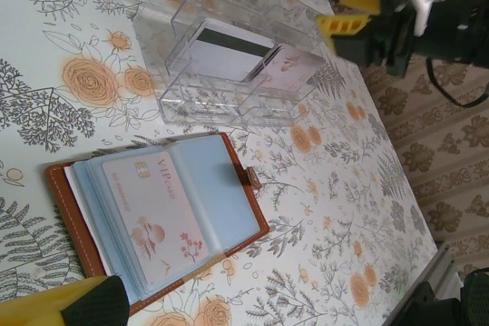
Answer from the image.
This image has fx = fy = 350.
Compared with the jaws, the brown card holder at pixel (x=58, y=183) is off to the left.
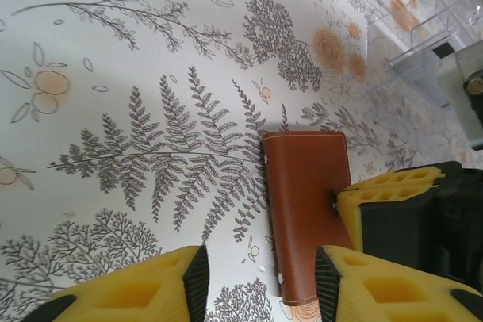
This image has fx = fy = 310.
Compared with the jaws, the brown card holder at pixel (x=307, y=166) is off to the right.
